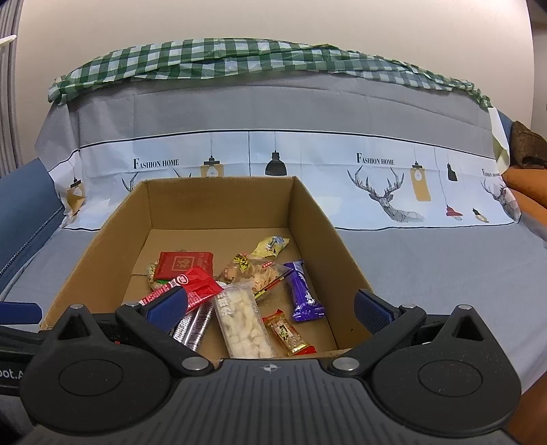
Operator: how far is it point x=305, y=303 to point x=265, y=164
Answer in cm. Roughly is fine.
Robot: 45
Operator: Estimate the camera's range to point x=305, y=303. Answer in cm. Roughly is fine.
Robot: 29
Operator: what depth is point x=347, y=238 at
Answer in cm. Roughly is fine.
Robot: 52
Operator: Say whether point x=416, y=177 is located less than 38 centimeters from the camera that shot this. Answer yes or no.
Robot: No.
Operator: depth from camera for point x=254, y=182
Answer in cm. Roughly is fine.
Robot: 43
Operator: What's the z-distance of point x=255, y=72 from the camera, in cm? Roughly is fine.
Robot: 58
